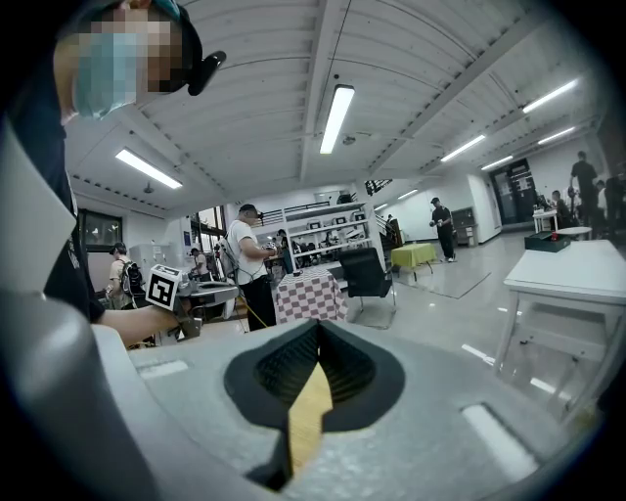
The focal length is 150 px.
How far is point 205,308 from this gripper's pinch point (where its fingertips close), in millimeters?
300

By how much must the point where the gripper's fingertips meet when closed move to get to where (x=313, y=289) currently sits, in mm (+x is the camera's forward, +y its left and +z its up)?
(1448, 21, -405)

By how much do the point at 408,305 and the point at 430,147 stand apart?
3874mm

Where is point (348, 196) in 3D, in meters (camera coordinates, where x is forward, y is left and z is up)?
(3.335, -0.764, 1.180)

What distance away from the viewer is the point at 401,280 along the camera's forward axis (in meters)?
2.98

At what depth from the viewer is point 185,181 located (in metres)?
2.29

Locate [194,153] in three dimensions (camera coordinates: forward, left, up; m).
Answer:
(1.716, 1.925, 1.475)

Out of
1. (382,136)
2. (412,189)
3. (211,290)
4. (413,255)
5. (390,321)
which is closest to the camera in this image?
(211,290)

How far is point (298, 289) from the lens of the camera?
5.057ft

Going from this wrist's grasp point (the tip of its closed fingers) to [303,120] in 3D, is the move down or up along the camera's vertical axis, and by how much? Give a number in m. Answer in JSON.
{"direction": "up", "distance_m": 1.856}

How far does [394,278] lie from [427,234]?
8.896 ft

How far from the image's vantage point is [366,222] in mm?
3621

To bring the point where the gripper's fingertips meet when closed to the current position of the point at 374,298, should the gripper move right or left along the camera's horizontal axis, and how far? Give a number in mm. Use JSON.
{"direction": "right", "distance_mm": 1030}

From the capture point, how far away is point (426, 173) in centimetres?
394.1

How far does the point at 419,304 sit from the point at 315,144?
320.1 centimetres

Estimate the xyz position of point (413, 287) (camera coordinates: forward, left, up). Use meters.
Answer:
(2.452, -1.827, -0.767)

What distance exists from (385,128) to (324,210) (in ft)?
6.85

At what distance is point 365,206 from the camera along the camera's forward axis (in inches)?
142.13

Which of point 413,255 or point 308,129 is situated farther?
point 413,255

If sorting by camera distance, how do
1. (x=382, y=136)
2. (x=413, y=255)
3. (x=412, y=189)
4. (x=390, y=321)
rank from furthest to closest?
(x=412, y=189), (x=413, y=255), (x=382, y=136), (x=390, y=321)

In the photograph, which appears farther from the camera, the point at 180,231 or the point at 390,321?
the point at 180,231

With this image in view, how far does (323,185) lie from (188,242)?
420.7 centimetres

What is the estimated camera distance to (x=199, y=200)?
122.61 inches

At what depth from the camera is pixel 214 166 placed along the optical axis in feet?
7.36

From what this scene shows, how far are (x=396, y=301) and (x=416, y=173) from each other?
14.161ft

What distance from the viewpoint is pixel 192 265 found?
142.06 inches

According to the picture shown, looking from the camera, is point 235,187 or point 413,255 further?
point 235,187
